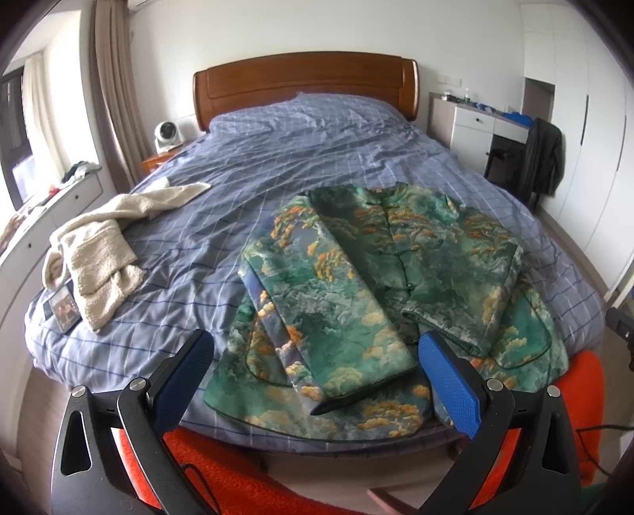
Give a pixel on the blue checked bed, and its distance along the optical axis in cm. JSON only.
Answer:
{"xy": [277, 166], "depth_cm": 83.6}

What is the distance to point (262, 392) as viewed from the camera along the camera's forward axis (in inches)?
9.74

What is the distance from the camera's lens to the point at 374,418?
23.4cm

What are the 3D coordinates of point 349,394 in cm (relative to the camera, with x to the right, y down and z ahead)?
(3.6, 13.8, 23.1)

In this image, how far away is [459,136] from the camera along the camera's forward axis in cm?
143.5

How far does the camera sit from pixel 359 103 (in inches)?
54.68

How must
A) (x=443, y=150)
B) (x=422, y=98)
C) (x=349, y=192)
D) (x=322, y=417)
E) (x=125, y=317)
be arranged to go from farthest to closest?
(x=422, y=98)
(x=443, y=150)
(x=349, y=192)
(x=125, y=317)
(x=322, y=417)

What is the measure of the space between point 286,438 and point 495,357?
0.988ft

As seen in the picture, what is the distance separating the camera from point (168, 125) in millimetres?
1623

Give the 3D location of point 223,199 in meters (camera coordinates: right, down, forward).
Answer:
(-0.258, -0.179, 0.641)

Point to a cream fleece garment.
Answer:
(99, 245)

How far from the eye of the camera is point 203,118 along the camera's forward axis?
161.3 cm

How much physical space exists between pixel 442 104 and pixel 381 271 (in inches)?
75.39

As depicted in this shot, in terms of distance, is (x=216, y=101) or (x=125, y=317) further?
(x=216, y=101)

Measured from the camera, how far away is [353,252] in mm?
420

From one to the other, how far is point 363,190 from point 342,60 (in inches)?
61.34

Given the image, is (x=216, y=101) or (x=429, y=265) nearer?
(x=429, y=265)

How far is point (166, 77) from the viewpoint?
55.16 inches

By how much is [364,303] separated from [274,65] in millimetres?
1928
